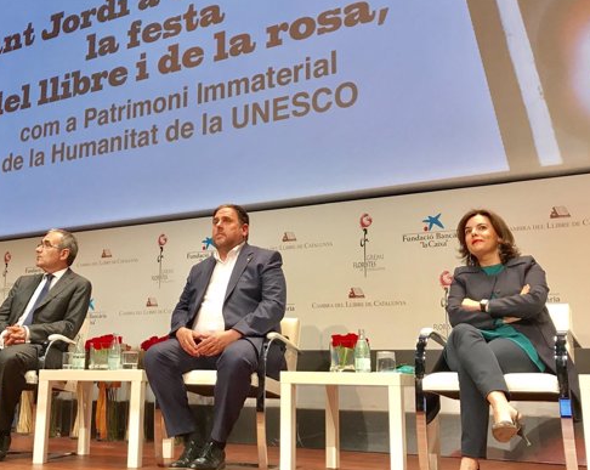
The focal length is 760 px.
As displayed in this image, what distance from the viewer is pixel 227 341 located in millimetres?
3204

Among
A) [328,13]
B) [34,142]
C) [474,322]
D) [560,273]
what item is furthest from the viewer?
[34,142]

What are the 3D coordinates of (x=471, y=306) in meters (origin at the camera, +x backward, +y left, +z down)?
(-2.89, -0.66, 0.27)

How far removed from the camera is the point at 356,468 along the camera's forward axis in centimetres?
330

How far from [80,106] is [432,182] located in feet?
8.63

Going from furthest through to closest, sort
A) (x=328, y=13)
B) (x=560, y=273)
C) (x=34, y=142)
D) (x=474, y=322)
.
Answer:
(x=34, y=142), (x=328, y=13), (x=560, y=273), (x=474, y=322)

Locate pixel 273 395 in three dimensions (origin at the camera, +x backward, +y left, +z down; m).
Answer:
(-3.35, 0.09, 0.71)

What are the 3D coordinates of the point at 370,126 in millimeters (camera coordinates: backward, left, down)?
(-4149, -411, -589)

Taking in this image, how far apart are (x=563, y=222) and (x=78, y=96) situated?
3.36 meters

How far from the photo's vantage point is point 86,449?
364 centimetres

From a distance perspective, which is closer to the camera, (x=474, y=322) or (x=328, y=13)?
(x=474, y=322)

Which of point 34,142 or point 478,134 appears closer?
point 478,134

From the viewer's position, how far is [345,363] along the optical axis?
3.13 m

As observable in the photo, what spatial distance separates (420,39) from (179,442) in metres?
2.58

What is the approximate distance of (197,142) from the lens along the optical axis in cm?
472

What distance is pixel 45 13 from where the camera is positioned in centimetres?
562

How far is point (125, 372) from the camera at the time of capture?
333 cm

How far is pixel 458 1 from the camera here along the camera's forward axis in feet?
13.2

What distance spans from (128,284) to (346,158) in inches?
67.4

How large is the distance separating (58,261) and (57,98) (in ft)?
6.18

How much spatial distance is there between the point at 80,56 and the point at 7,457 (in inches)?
117

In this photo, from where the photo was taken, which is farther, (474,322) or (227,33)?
(227,33)

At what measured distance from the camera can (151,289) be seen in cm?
480
